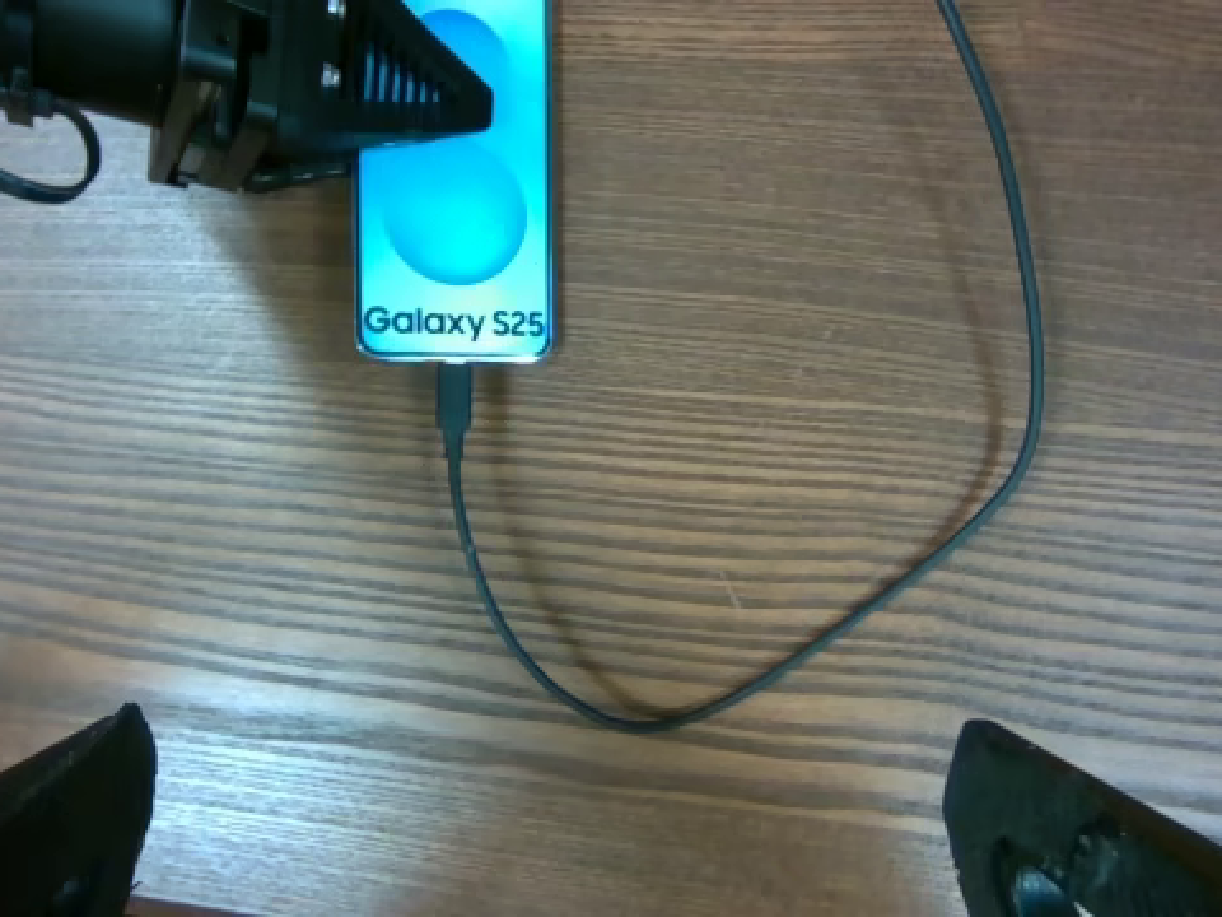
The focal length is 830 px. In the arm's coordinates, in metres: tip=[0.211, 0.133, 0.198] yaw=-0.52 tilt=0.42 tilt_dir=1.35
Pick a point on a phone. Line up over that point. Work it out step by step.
Phone: pixel (451, 238)
Spot straight below the gripper: (628, 538)
Offset right in the picture ~ -0.058 m
Offset up in the picture ~ 0.104 m
Picture right, in the arm's axes = (cos(yaw), sin(yaw)) = (cos(-0.52), sin(-0.52)) = (0.868, -0.497)
Picture up, in the arm's axes = (-sin(yaw), cos(yaw)) = (0.497, 0.868)
Move = offset right * picture right + offset up * picture up = -0.058 * (0.868, -0.497) + 0.104 * (0.497, 0.868) = (0.001, 0.119) m
New position = tip + move = (0.211, 0.133) + (0.001, 0.119) = (0.212, 0.252) m
Distance to move = sqrt(0.001**2 + 0.119**2) = 0.119 m
Lined up before the move (within 0.02 m)? 0.119 >= 0.02, so no
